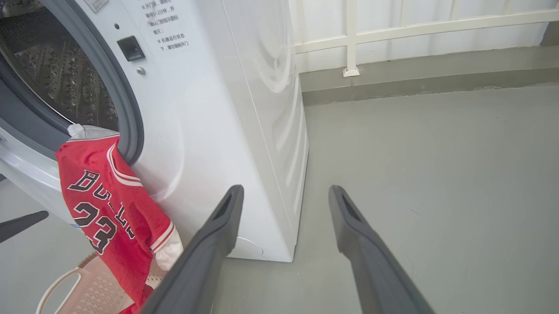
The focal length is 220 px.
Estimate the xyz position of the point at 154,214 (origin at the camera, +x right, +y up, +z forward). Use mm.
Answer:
(-196, -93, 332)

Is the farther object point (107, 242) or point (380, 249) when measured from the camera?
point (107, 242)

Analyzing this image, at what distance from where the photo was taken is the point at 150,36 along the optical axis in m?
0.178

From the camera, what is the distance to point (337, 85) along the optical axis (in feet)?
2.735

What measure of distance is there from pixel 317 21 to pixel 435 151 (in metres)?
0.617

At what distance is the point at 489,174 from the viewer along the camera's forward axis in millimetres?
501

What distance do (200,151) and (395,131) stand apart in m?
0.638

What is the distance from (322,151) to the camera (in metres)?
0.679

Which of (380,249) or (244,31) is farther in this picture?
(244,31)

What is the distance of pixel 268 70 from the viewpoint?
0.315 metres

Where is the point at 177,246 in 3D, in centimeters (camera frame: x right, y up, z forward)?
(-17.1, -15.4, 35.6)

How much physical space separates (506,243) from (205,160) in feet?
1.820

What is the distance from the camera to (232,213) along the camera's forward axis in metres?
0.086

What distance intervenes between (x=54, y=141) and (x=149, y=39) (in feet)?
1.083

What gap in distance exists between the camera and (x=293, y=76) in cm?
48.4

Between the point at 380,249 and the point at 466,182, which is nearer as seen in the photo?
the point at 380,249

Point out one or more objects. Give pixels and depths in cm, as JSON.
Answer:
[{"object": "white railing", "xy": [352, 39], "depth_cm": 79.9}, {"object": "low grey ledge", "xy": [415, 87], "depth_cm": 78.7}]

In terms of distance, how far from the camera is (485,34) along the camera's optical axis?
0.807 metres
